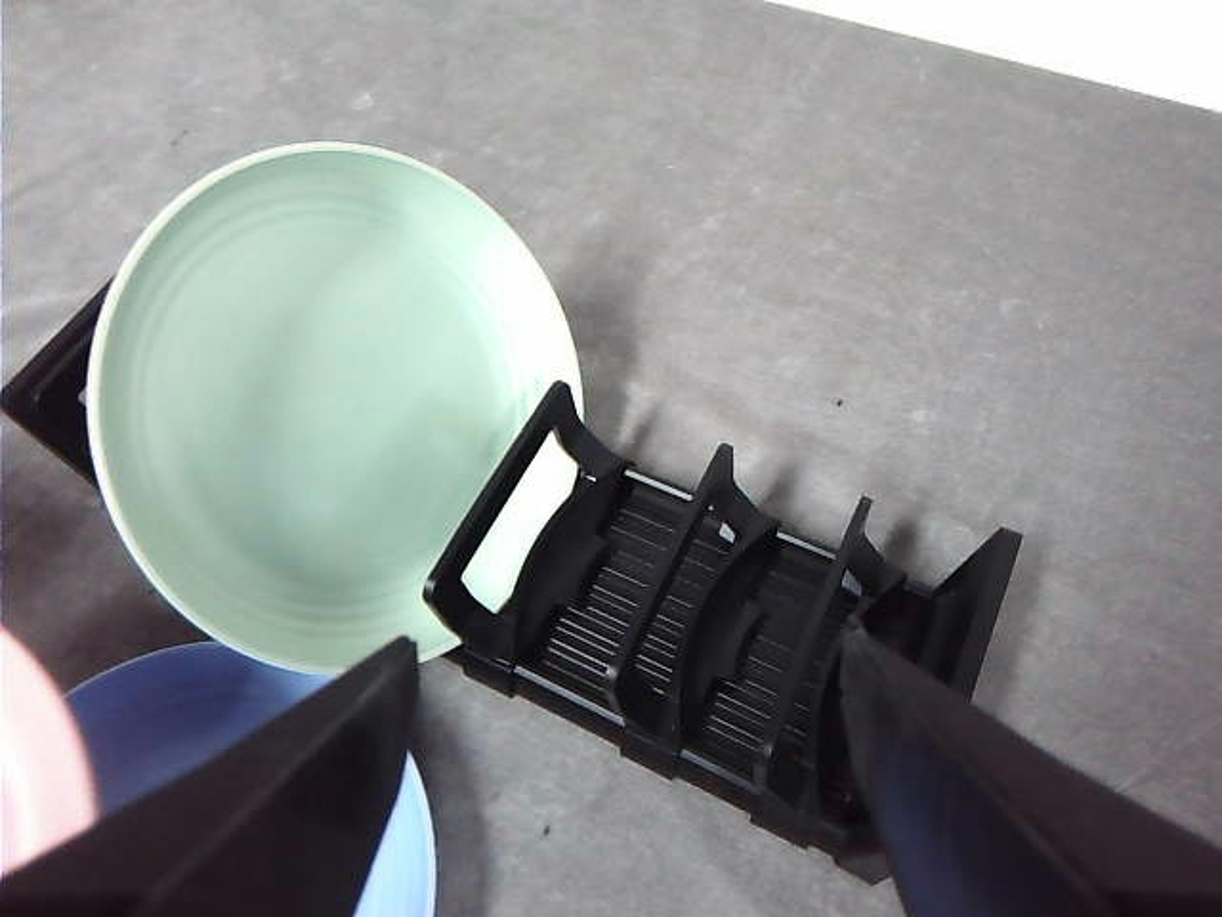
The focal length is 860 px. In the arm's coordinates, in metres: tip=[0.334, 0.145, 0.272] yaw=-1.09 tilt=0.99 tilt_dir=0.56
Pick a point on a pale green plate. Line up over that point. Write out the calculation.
Pale green plate: pixel (329, 342)
Going straight down, the gripper lands at: (700, 915)
Error right in the image ≈ -0.135 m
Error up in the image ≈ 0.189 m
Image right, in the arm's axes = (cos(yaw), sin(yaw)) = (cos(-1.09), sin(-1.09)) = (0.462, -0.887)
Image up, in the arm's axes = (-sin(yaw), cos(yaw)) = (0.887, 0.462)
Move = error right × image right + error up × image up = -0.135 × (0.462, -0.887) + 0.189 × (0.887, 0.462) = (0.105, 0.207) m
Target = tip + move = (0.334, 0.145) + (0.105, 0.207) = (0.439, 0.352) m
Length of the move = √(0.105² + 0.207²) = 0.232 m
Lined up before the move (within 0.02 m)? 0.232 ≥ 0.02, so no
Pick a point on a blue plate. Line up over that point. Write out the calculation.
Blue plate: pixel (159, 715)
Going straight down, the gripper lands at: (700, 915)
Error right in the image ≈ -0.221 m
Error up in the image ≈ 0.073 m
Image right, in the arm's axes = (cos(yaw), sin(yaw)) = (cos(-1.09), sin(-1.09)) = (0.462, -0.887)
Image up, in the arm's axes = (-sin(yaw), cos(yaw)) = (0.887, 0.462)
Move = error right × image right + error up × image up = -0.221 × (0.462, -0.887) + 0.073 × (0.887, 0.462) = (-0.037, 0.230) m
Target = tip + move = (0.334, 0.145) + (-0.037, 0.230) = (0.297, 0.375) m
Length of the move = √((-0.037)² + 0.230²) = 0.233 m
Lined up before the move (within 0.02 m)? 0.233 ≥ 0.02, so no
